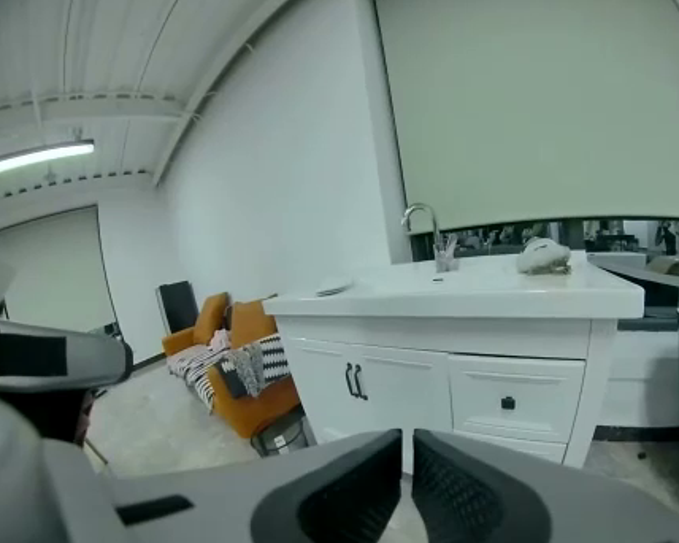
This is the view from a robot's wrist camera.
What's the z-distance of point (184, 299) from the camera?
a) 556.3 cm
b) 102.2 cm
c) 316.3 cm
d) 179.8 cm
c) 316.3 cm
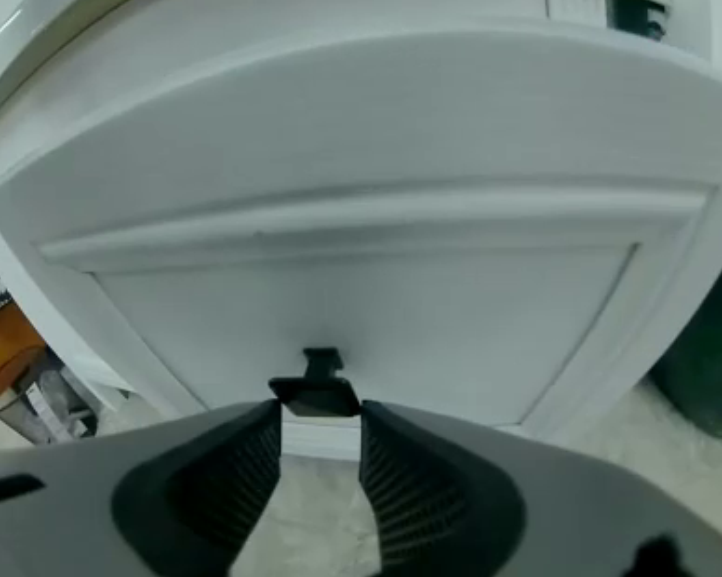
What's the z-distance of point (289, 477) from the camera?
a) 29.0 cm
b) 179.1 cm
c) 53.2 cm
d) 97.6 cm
c) 53.2 cm
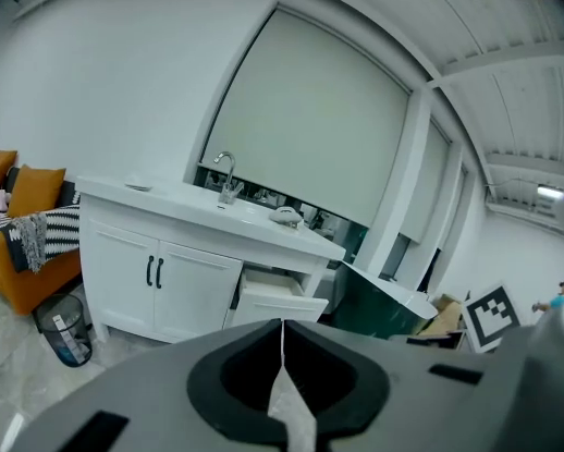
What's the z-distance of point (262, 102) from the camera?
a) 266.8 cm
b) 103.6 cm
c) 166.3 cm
b) 103.6 cm
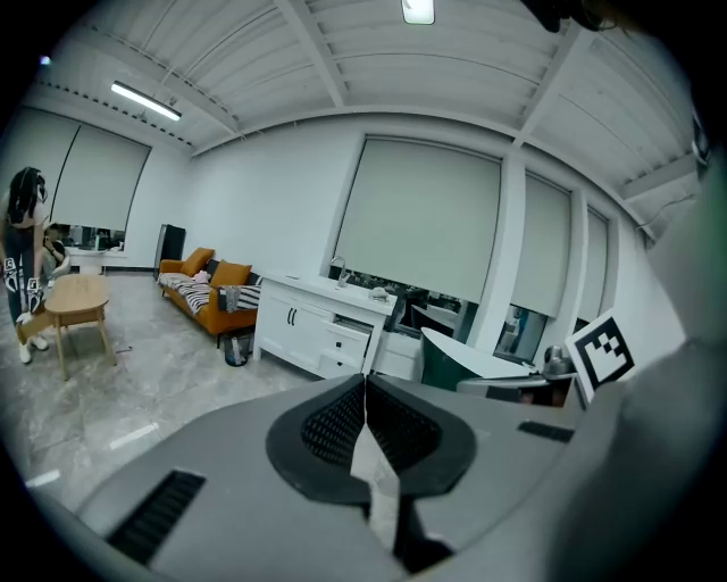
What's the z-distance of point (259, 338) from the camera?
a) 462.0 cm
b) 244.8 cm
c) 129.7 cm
c) 129.7 cm
